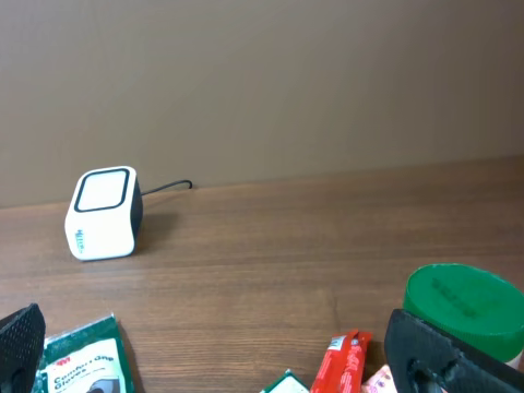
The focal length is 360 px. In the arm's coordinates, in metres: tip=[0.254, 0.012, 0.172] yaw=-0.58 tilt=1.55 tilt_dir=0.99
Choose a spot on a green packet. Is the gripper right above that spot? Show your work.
Green packet: at (83, 365)
Spot straight below the gripper: below the picture
Gap right in the picture ≈ -0.134 m
Gap up in the picture ≈ 0.131 m
Picture right, in the arm's axes = (cos(yaw), sin(yaw)) = (cos(-0.58), sin(-0.58)) = (0.836, -0.548)
Picture up, in the arm's axes = (-sin(yaw), cos(yaw)) = (0.548, 0.836)
Move = gap right × picture right + gap up × picture up = -0.134 × (0.836, -0.548) + 0.131 × (0.548, 0.836) = (-0.040, 0.183) m
Goal = tip + move = (0.254, 0.012) + (-0.040, 0.183) = (0.214, 0.195) m
Length of the move = √((-0.040)² + 0.183²) = 0.187 m
Lined up (within 0.02 m)? 0.187 ≥ 0.02, so no
